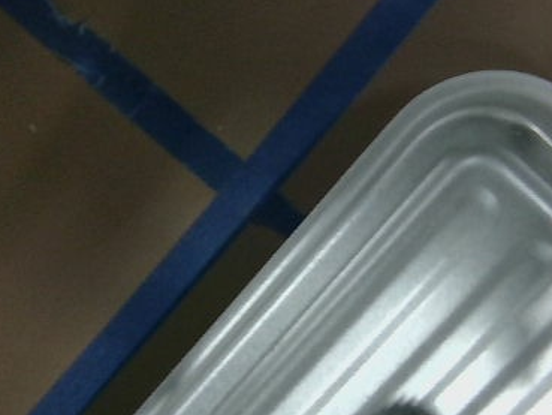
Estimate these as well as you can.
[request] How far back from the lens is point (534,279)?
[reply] Point (534,279) sits about 0.160 m away.
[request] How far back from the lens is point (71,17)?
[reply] Point (71,17) sits about 0.161 m away.
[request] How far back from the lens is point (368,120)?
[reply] Point (368,120) sits about 0.159 m away.
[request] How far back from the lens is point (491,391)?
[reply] Point (491,391) sits about 0.167 m away.
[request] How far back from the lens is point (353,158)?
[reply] Point (353,158) sits about 0.161 m away.
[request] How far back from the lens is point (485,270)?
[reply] Point (485,270) sits about 0.161 m away.
